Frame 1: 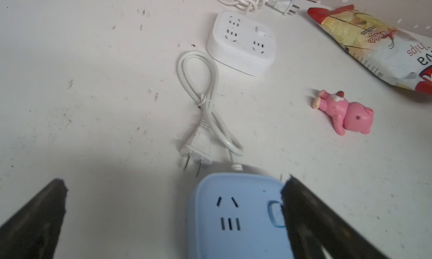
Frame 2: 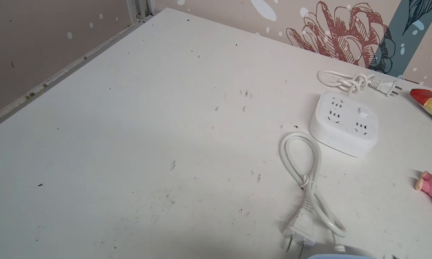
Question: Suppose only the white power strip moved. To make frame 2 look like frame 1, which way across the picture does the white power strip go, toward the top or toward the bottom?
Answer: Toward the top.

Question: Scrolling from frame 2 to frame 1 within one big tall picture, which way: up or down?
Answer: Down.

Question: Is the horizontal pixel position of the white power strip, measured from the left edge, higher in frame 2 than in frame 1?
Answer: Yes.

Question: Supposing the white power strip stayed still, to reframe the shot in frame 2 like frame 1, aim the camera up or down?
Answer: Down.

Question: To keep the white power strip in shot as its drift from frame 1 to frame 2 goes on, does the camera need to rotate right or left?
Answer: Right.

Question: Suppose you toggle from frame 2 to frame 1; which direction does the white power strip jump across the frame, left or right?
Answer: Left.

